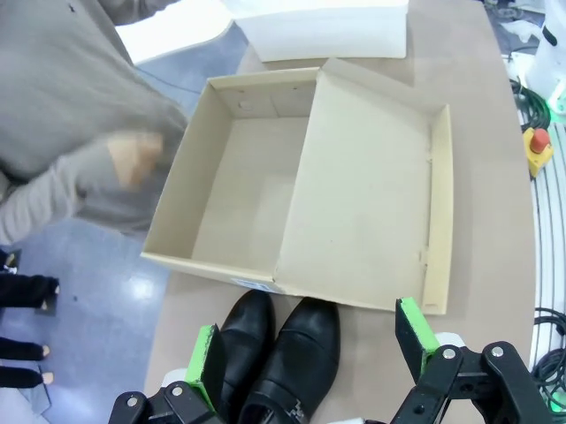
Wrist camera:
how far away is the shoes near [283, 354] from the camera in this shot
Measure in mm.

about 392 mm

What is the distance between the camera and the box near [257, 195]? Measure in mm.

about 545 mm

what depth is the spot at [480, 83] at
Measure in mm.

about 494 mm

